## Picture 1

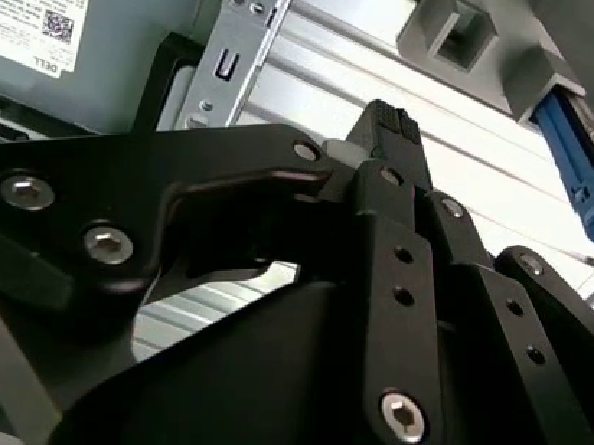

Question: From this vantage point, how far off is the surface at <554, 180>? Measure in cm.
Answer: 39.6

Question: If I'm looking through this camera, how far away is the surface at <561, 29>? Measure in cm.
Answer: 28.0

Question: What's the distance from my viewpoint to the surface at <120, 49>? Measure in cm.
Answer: 20.6

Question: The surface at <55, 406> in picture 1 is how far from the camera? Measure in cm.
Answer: 6.7

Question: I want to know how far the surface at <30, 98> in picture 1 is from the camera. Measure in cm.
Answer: 22.4

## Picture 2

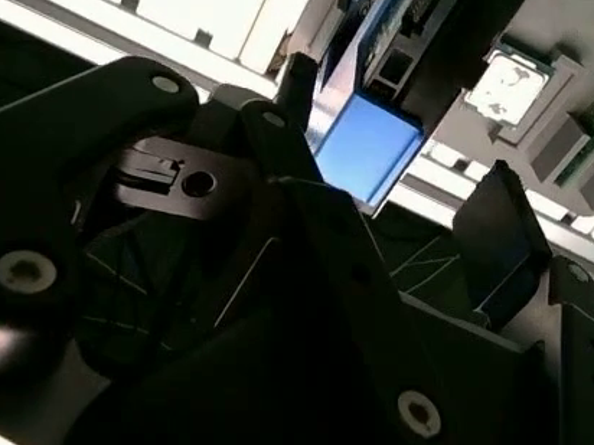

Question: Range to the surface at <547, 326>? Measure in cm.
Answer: 9.9

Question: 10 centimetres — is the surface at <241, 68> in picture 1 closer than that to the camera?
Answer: No

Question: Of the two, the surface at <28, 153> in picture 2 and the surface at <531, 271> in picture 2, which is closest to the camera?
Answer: surface at <28, 153> in picture 2

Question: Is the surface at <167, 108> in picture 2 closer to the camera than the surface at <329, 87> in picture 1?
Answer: Yes

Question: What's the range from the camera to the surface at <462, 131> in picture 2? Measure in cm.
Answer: 30.1

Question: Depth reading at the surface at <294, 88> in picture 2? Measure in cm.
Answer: 13.0

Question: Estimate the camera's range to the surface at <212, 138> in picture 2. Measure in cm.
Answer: 10.7

